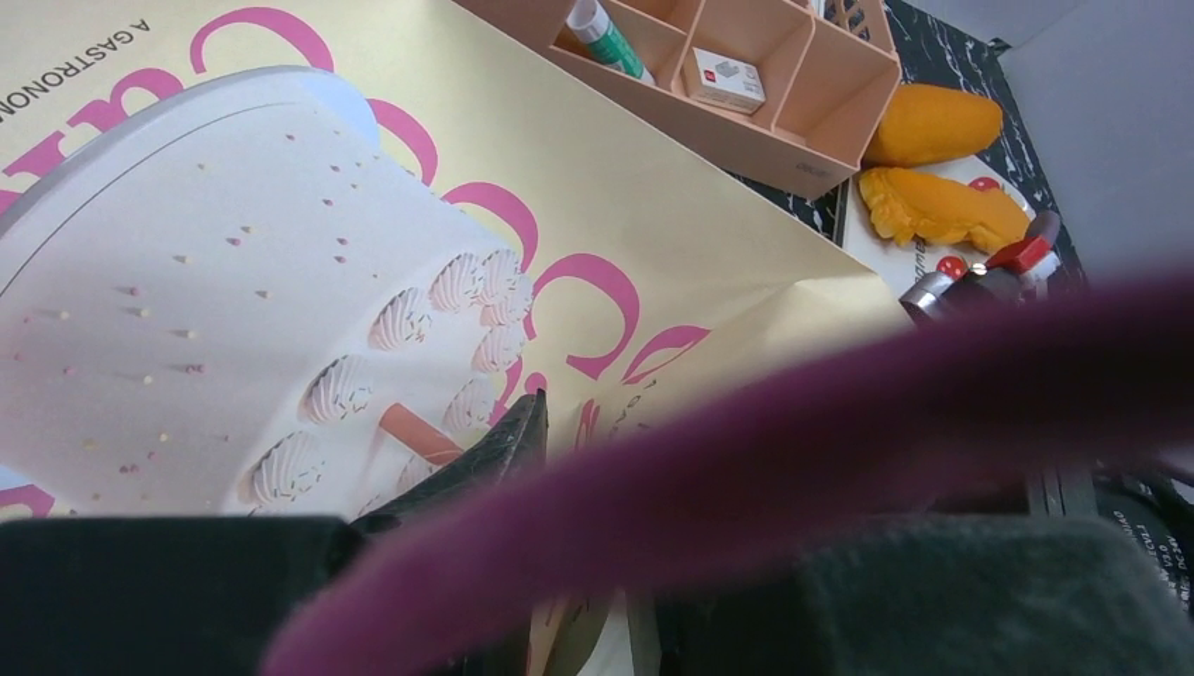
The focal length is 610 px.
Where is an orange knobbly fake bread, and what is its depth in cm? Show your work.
Pixel: (922, 204)
Edges: (940, 244), (946, 179)
Span in the image = sqrt((946 - 940)^2 + (244 - 179)^2) = 65 px
Physical span: about 5.5 cm
Distance = focal length * physical span / span in the image = 610 * 5.5 / 65 = 51.6 cm
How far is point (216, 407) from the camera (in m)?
0.134
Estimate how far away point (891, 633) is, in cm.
3.0
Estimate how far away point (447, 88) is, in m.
0.181
